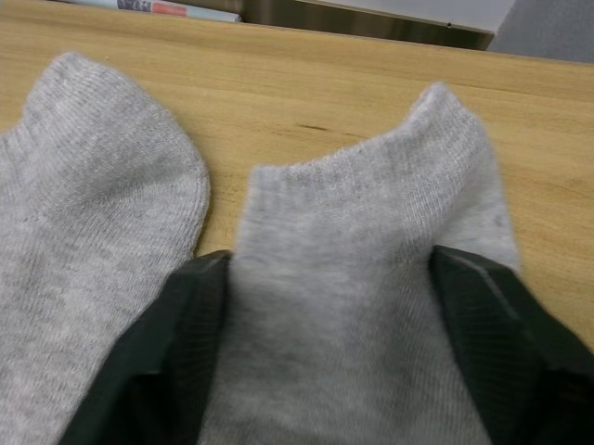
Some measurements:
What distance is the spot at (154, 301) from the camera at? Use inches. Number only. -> 2.9
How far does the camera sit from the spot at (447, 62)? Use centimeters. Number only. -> 14.3
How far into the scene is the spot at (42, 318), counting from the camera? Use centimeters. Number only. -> 9.1
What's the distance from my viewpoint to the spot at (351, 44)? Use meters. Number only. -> 0.149
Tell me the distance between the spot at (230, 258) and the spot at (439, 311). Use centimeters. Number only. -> 5.5
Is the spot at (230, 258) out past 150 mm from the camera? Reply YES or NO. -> NO
